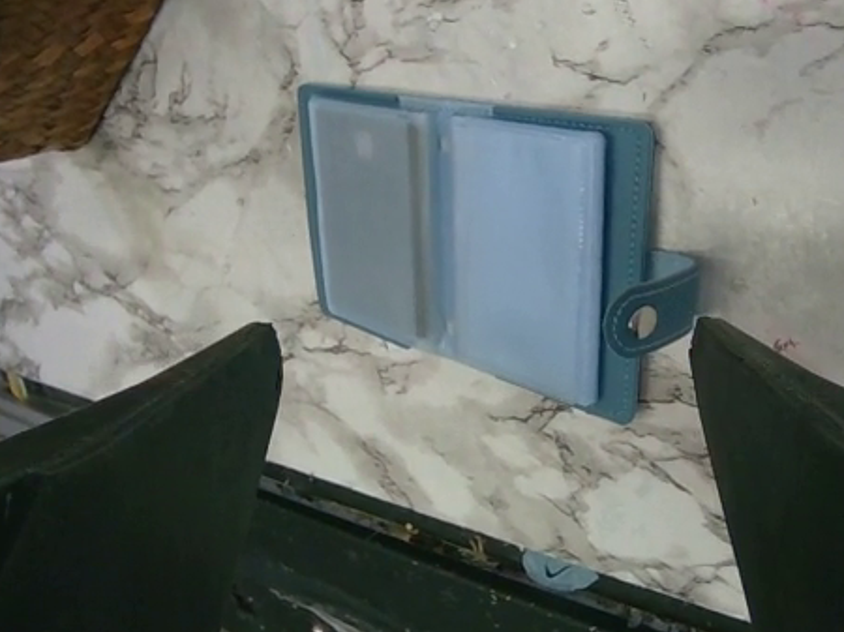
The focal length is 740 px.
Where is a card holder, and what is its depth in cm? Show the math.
Pixel: (481, 231)
Edges: (480, 368), (508, 107)
Size in pixels = sqrt((508 - 480)^2 + (368 - 107)^2) = 262 px
Physical size ≈ 9.8 cm
Depth = focal length * physical size / size in pixels = 740 * 9.8 / 262 = 27.7 cm
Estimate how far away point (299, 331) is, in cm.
35.7
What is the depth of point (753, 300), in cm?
21.9
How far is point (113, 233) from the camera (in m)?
0.439
